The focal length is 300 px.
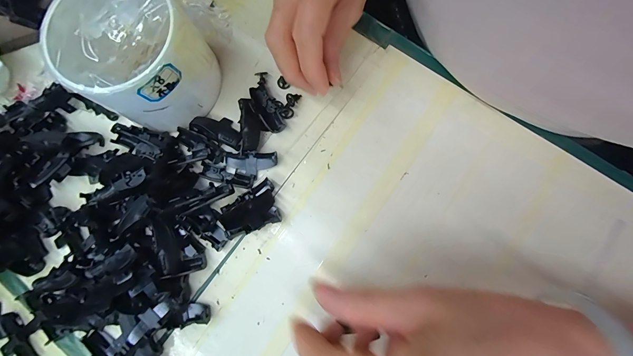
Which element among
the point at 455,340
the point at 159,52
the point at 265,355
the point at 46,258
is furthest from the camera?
the point at 46,258

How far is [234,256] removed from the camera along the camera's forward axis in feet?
0.73

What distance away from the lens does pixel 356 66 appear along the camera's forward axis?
0.795 feet

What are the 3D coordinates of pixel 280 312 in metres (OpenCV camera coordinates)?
(-0.026, 0.097, 0.214)

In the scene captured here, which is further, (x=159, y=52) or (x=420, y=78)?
(x=420, y=78)

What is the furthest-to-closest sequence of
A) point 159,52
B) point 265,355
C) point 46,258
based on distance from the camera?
point 46,258 → point 265,355 → point 159,52

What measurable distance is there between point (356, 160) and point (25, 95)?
284 millimetres

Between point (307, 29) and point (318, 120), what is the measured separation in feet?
0.24

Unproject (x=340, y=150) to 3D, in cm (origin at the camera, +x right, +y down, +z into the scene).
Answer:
(1.9, -2.1, 23.1)

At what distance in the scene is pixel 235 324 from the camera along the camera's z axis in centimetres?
21.6

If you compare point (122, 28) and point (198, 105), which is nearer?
point (122, 28)

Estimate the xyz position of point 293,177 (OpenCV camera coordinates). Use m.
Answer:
(-0.018, -0.001, 0.231)

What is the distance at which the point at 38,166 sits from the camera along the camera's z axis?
0.778ft

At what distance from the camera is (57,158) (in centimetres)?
22.9

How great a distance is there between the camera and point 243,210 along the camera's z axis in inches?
8.68

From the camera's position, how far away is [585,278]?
20.8 centimetres

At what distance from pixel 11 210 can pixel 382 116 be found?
0.28 meters

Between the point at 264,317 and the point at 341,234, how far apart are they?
0.08 m

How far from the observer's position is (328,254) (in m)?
0.22

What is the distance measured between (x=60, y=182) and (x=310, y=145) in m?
0.21

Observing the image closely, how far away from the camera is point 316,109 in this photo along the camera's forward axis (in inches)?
9.36

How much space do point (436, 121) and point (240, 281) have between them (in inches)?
7.52
